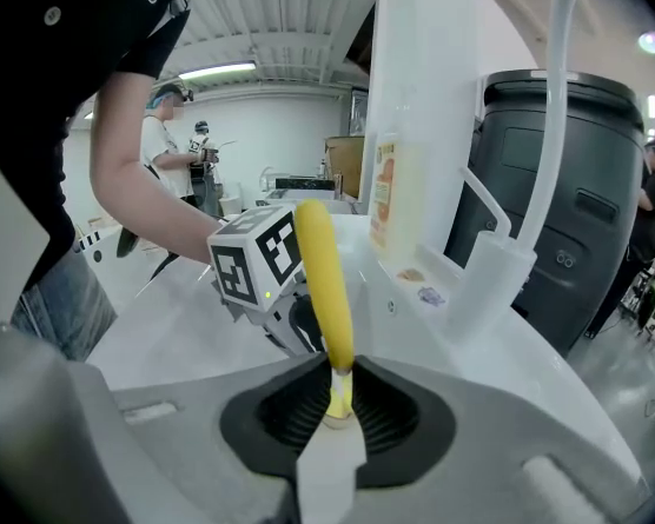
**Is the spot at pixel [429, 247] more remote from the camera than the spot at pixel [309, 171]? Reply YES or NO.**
NO

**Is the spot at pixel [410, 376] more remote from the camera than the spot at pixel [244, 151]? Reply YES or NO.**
NO

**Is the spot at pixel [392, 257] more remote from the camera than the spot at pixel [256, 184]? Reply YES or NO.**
NO

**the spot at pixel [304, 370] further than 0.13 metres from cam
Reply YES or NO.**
NO

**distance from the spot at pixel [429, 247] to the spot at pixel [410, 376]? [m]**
0.294 metres

